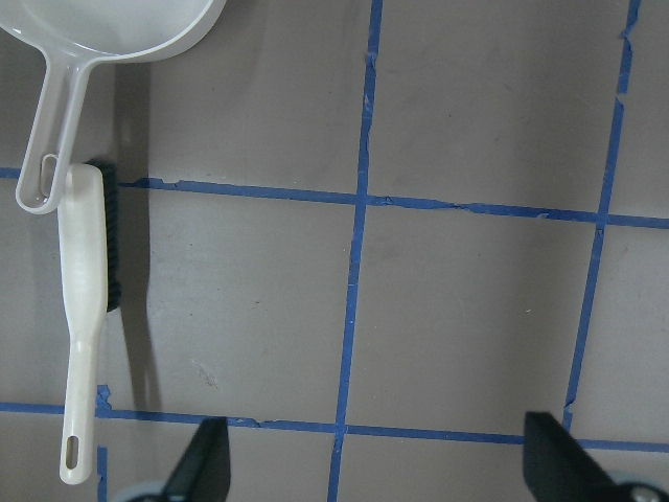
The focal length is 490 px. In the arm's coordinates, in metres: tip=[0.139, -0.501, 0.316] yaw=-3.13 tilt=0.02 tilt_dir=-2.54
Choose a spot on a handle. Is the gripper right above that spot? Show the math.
Handle: at (40, 185)
Going straight down, the gripper lands at: (344, 277)
Offset right in the image ≈ -0.238 m
Offset up in the image ≈ 0.094 m
Image right, in the arm's axes = (cos(yaw), sin(yaw)) = (cos(-3.13), sin(-3.13)) = (-1.000, -0.012)
Image up, in the arm's axes = (-sin(yaw), cos(yaw)) = (0.012, -1.000)
Move = offset right · image right + offset up · image up = -0.238 · (-1.000, -0.012) + 0.094 · (0.012, -1.000) = (0.239, -0.091) m
Target = tip + move = (0.139, -0.501) + (0.239, -0.091) = (0.378, -0.592) m
Length of the move = √(0.239² + (-0.091)²) = 0.256 m
Lined up (within 0.02 m)? 0.256 ≥ 0.02, so no
